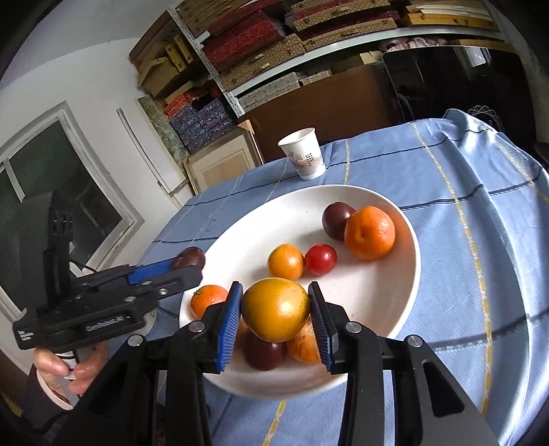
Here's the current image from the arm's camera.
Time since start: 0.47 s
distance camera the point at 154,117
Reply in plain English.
Looking through the camera, the point at 154,117 is about 1281 millimeters away.
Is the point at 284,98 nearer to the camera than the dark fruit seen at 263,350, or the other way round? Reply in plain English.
Between the dark fruit seen at 263,350 and the point at 284,98, the one that comes first in depth is the dark fruit seen at 263,350.
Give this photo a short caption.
Two grippers handling fruit at a white bowl
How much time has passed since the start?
0.47 s
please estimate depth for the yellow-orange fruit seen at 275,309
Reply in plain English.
From where the picture was taken, the yellow-orange fruit seen at 275,309 is about 99 millimeters away.
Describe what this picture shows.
A gripper holds a round yellow-orange fruit over a white bowl of assorted fruit on a blue striped cloth, while another gripper held by a hand on the left grasps a dark fruit.
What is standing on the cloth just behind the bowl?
A paper cup
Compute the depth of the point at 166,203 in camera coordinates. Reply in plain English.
The depth of the point at 166,203 is 1425 millimeters.
